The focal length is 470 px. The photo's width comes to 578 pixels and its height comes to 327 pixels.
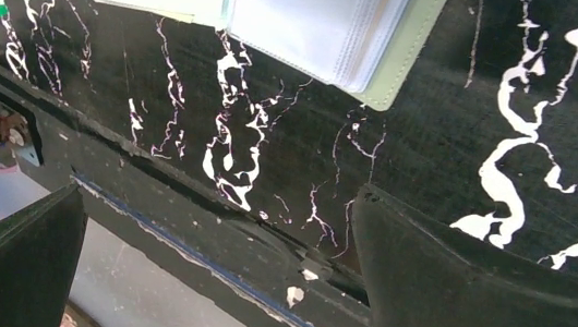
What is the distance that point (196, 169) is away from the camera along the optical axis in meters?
0.316

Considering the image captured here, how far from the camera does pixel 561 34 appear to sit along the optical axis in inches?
6.42

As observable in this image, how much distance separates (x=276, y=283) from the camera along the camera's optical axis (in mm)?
359

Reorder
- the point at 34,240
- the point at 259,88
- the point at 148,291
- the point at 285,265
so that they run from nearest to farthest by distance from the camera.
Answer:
the point at 34,240 → the point at 259,88 → the point at 285,265 → the point at 148,291

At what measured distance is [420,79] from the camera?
0.646 feet

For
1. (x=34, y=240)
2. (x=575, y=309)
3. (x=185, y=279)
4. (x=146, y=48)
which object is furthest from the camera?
(x=185, y=279)

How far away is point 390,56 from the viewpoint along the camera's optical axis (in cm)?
18.8

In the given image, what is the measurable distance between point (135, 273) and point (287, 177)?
28.8 centimetres

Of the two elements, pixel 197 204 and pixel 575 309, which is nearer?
pixel 575 309

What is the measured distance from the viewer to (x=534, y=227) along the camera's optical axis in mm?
214

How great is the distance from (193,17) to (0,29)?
0.218 metres

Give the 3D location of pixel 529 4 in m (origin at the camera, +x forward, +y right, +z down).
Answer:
(0.162, 0.078, -0.052)

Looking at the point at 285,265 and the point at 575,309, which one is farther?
the point at 285,265

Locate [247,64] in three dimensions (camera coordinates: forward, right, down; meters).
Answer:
(0.237, -0.022, -0.050)

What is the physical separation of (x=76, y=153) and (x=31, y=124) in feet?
0.184

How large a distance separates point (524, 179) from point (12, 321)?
0.616 feet

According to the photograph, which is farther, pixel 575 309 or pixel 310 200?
pixel 310 200

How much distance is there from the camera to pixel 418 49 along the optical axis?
0.186 metres

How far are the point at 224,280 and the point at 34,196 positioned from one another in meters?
0.286

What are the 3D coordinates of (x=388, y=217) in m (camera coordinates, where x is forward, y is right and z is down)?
(0.120, 0.024, 0.013)

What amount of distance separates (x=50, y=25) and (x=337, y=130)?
0.708ft

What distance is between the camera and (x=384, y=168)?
23.5cm

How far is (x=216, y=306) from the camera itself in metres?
0.429
